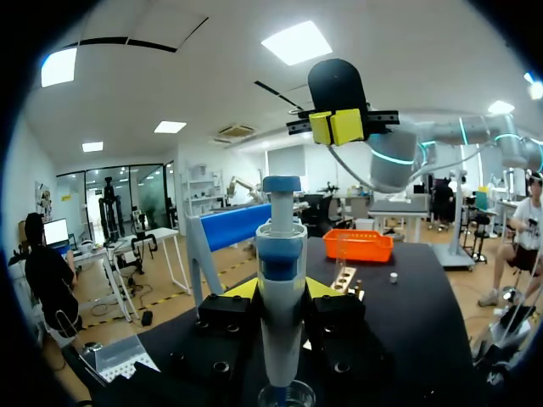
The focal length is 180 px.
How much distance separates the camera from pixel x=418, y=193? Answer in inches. 148.6in.
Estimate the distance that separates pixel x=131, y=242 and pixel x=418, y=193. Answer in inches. 224.7in.
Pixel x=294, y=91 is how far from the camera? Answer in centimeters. 246.0cm.
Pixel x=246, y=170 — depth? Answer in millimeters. 6197mm.
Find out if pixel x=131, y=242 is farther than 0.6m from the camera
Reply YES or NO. YES.
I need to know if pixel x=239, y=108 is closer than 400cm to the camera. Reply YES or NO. YES.
